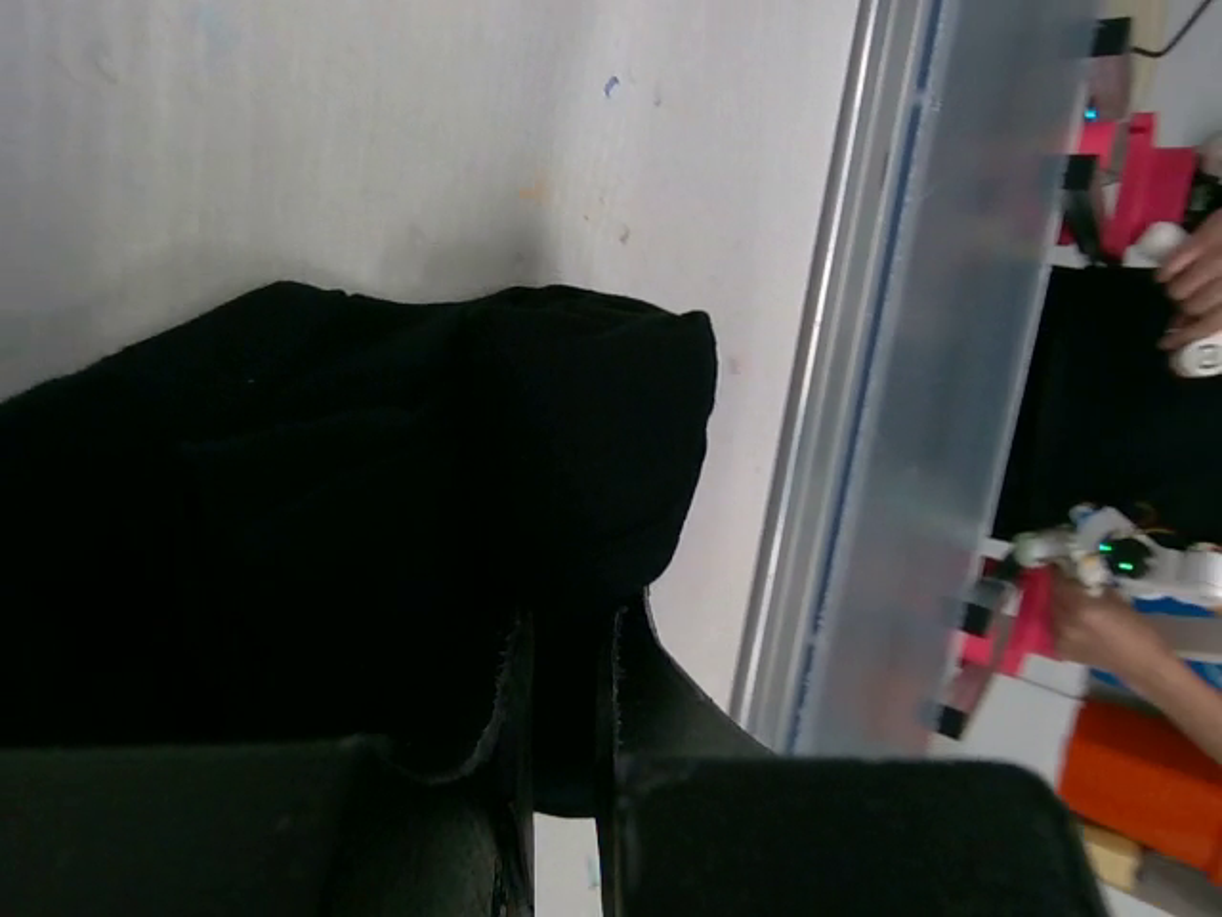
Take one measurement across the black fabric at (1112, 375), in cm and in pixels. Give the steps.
Actual size ≈ 26.7 cm
Endpoints: (1109, 502), (1115, 269)
Size in pixels = sqrt((1115 - 1109)^2 + (502 - 269)^2) = 233 px
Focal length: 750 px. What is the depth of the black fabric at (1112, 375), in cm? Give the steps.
Distance = focal length * actual size / size in pixels = 750 * 26.7 / 233 = 85.9 cm
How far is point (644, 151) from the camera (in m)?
0.168
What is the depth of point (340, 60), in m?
0.105
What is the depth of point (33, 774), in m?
0.032
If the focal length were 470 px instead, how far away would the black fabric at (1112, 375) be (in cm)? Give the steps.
Distance = focal length * actual size / size in pixels = 470 * 26.7 / 233 = 53.9 cm
